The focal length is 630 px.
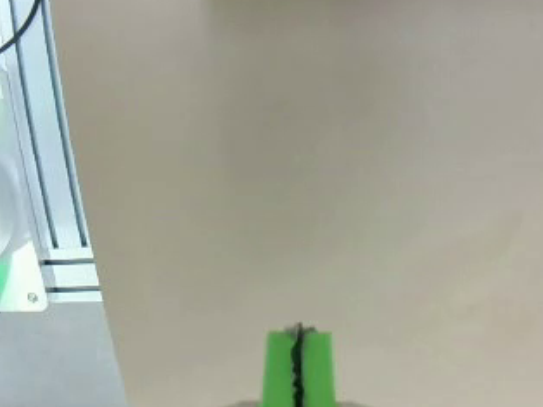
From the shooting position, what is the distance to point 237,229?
0.391 metres

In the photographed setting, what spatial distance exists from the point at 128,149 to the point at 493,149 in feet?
0.745

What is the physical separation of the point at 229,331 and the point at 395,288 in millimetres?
117

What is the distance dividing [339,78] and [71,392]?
137.3cm

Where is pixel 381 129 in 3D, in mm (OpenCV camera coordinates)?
(66, -45, 366)

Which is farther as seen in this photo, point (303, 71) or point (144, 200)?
point (144, 200)

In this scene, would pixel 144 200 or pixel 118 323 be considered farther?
pixel 118 323

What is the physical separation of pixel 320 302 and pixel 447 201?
0.349 ft

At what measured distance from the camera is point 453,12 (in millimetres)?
339

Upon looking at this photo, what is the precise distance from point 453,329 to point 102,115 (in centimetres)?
27.5

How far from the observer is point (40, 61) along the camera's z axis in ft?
1.669

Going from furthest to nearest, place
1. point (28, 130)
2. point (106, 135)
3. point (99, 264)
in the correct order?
point (28, 130)
point (99, 264)
point (106, 135)

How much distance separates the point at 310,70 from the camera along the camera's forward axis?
13.97 inches

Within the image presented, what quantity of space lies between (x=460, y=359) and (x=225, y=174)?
0.702 feet

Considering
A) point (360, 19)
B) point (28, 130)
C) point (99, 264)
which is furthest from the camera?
point (28, 130)

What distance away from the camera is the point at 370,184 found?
0.378 m

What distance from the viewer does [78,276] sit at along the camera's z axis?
1.906ft

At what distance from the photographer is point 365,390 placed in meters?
0.433

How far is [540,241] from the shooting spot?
0.387 metres

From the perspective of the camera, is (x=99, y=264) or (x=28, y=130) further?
(x=28, y=130)

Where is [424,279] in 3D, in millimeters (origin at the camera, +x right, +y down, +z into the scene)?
(102, 51, 400)

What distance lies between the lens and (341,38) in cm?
34.8

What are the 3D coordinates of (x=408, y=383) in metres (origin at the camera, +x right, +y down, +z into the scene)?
(0.100, 0.131, 0.430)
